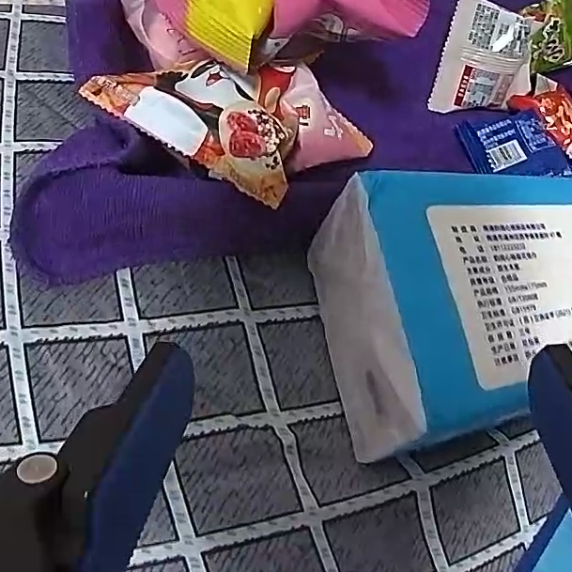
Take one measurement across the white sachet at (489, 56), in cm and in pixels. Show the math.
Physical size ~ 5.8 cm
Edges: (475, 108), (503, 8)
Size in the image = sqrt((503 - 475)**2 + (108 - 8)**2) = 104 px
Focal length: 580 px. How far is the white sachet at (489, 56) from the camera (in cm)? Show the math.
Depth = focal length * physical size / size in the image = 580 * 5.8 / 104 = 32.3 cm
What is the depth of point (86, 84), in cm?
18.4
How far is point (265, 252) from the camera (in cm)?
22.2
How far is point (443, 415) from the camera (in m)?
0.157
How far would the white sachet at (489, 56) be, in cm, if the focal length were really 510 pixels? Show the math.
Depth = focal length * physical size / size in the image = 510 * 5.8 / 104 = 28.4 cm
